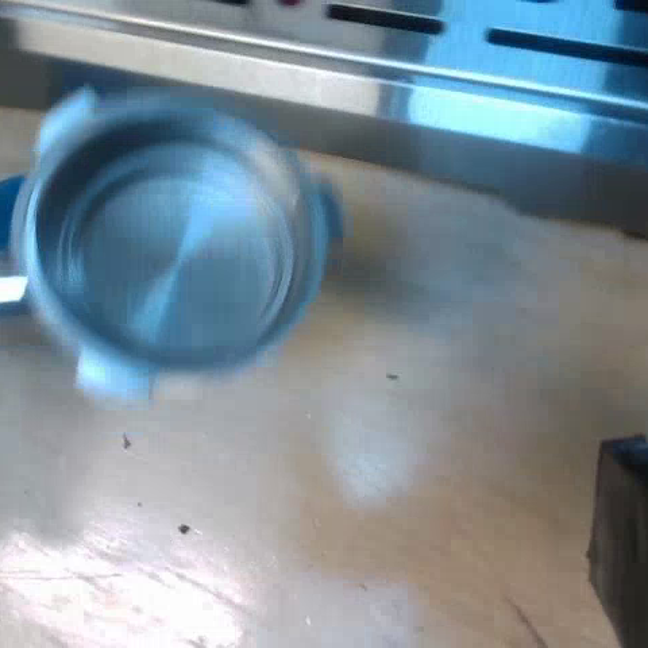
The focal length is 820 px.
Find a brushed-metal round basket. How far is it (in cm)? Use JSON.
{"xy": [169, 243], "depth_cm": 18.0}
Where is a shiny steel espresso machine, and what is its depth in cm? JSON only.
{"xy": [392, 101], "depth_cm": 24.9}
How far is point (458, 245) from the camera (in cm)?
29.4
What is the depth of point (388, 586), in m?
0.285
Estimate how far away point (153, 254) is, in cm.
18.0
